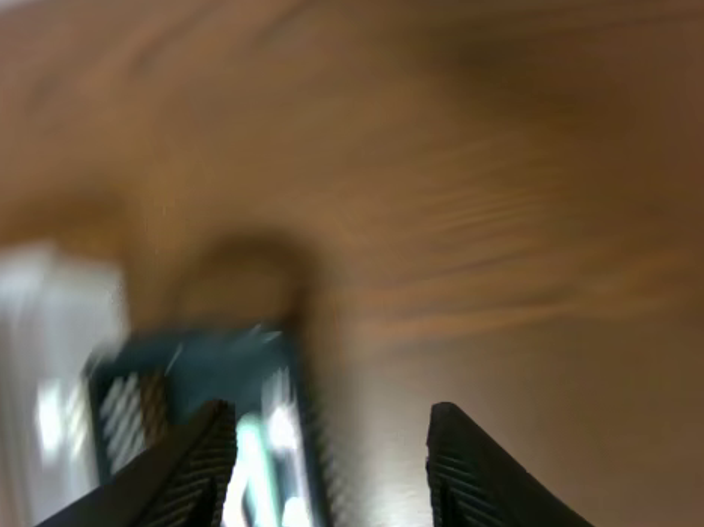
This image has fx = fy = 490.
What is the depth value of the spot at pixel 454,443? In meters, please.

0.079 meters

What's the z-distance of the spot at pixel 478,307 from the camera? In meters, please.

0.347 meters

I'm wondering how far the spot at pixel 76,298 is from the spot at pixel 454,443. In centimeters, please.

38.2 centimeters

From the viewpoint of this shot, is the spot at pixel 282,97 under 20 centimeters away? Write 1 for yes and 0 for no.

0

